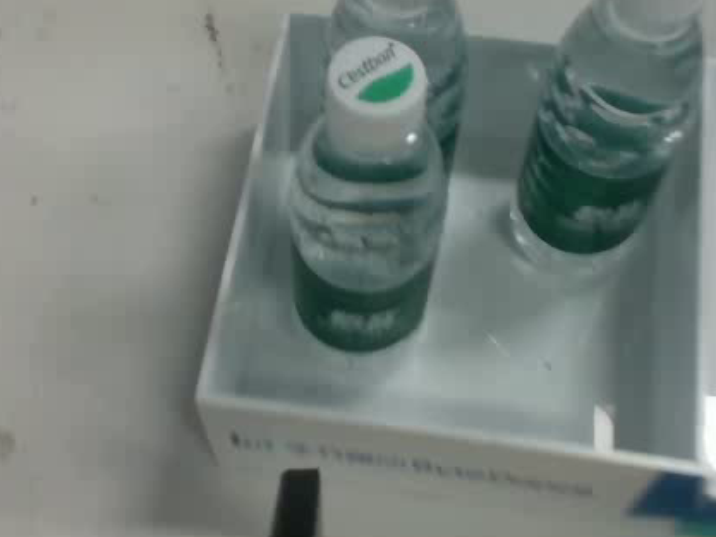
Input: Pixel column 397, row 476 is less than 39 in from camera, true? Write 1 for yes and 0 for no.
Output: 1
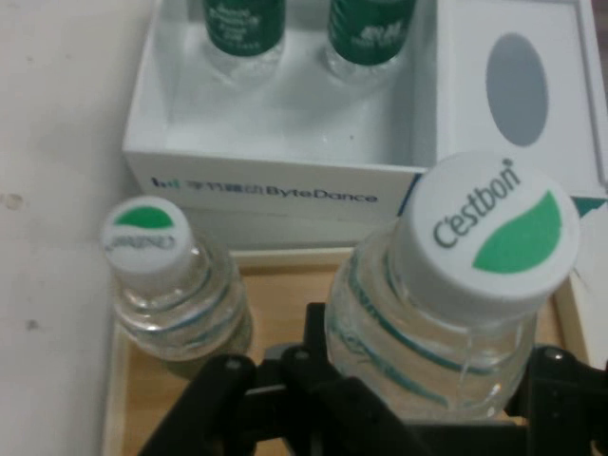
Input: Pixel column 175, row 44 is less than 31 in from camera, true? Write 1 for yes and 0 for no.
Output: 1
